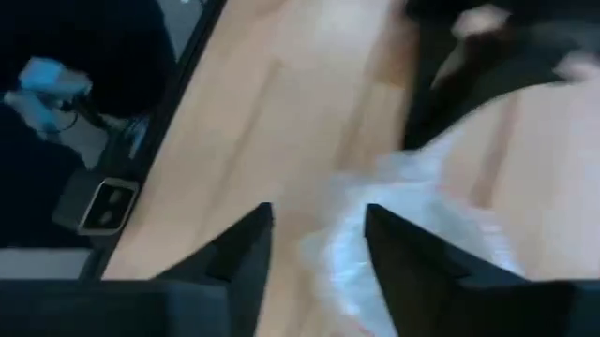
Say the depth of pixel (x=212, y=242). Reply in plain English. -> Pixel (x=212, y=242) sits about 7.4 centimeters away.
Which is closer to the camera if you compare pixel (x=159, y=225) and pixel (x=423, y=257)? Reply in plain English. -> Looks like pixel (x=423, y=257).
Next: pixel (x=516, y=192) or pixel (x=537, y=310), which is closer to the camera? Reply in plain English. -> Closer: pixel (x=537, y=310)
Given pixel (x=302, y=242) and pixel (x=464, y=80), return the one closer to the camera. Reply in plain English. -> Pixel (x=464, y=80).
